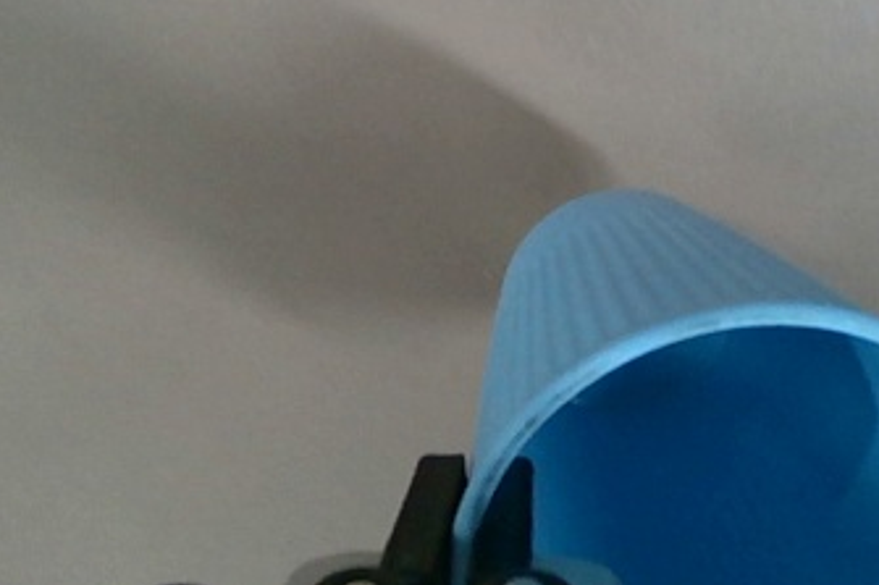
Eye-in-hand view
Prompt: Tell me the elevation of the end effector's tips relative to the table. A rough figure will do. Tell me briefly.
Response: I'd estimate 12 cm.

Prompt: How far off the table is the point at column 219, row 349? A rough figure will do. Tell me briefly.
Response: Its height is 0 cm.

